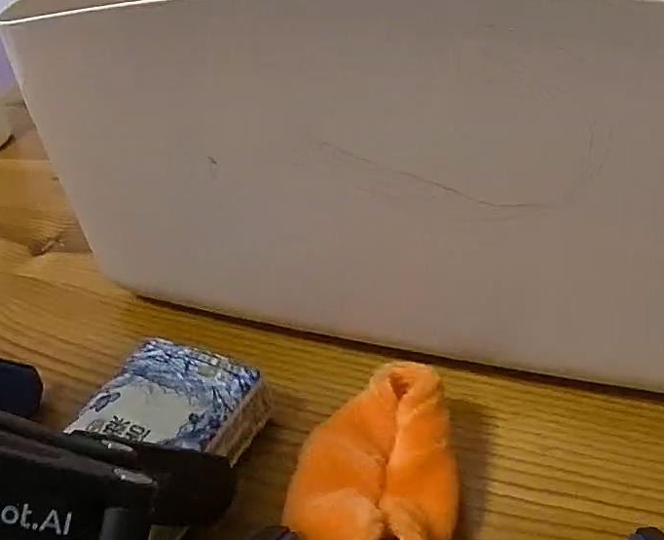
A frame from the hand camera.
The estimated depth of point column 554, row 243 from the camera is 16 centimeters.
Seen from the camera, point column 38, row 413 lies at a depth of 23 centimeters.
The camera sees point column 571, row 309 at a depth of 17 centimeters.
Seen from the camera, point column 496, row 172 lies at a depth of 16 centimeters.
